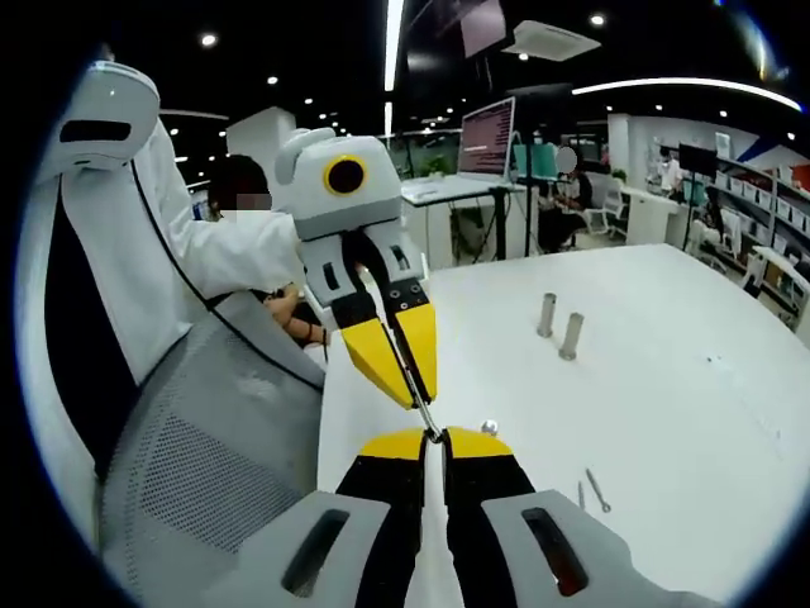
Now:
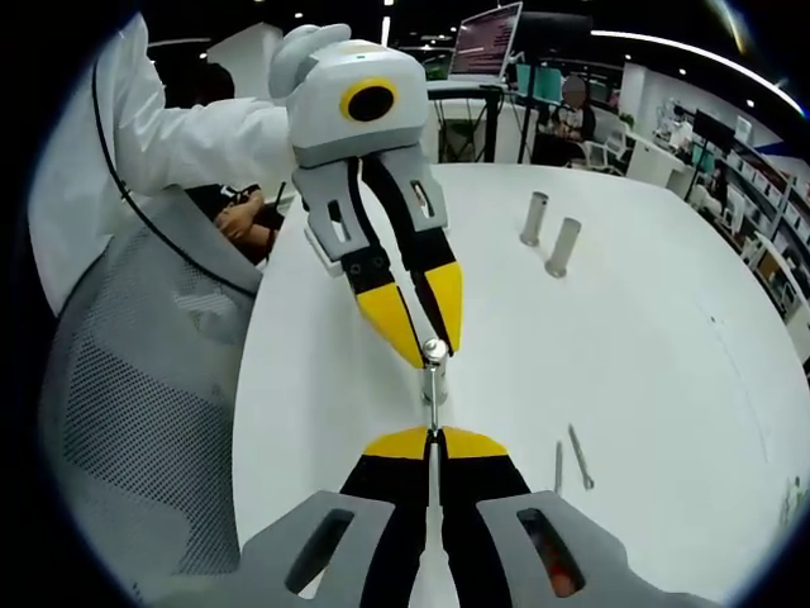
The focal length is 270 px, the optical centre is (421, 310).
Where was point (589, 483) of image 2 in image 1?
[606, 508]
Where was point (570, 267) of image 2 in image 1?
[578, 350]
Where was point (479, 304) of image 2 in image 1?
[509, 391]
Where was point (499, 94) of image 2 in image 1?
[505, 192]
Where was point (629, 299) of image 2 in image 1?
[629, 364]
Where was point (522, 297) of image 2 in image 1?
[541, 380]
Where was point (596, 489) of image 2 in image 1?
[614, 513]
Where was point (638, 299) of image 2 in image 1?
[637, 362]
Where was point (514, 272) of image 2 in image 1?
[534, 361]
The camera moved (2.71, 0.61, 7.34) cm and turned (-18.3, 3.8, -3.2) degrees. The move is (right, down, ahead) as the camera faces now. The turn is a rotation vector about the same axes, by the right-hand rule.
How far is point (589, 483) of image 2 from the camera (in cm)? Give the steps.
Match in image 1: (606, 508)
Lens distortion: too large to triangulate
Depth by eye ≈ 13.2 cm
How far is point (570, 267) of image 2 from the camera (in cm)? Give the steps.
Match in image 1: (578, 350)
Lens distortion: too large to triangulate
Depth by eye ≈ 27.6 cm
